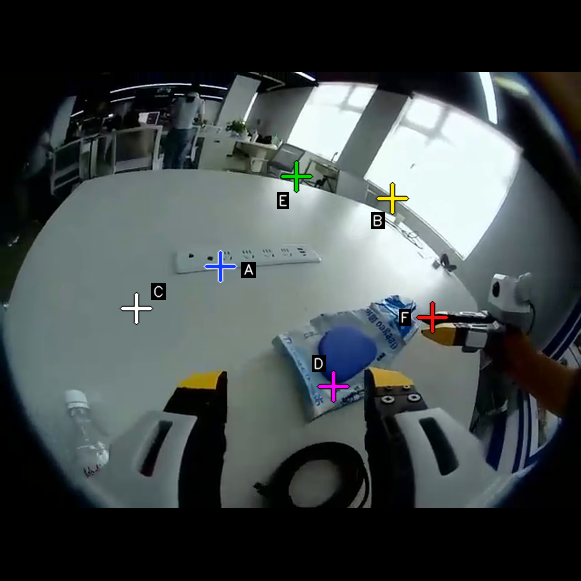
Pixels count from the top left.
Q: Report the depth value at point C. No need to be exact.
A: 180mm.
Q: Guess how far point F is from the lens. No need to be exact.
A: 252mm.
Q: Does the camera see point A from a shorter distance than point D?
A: No.
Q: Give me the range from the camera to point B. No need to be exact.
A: 2042mm.
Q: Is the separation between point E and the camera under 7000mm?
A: Yes.
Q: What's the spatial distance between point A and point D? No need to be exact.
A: 239mm.
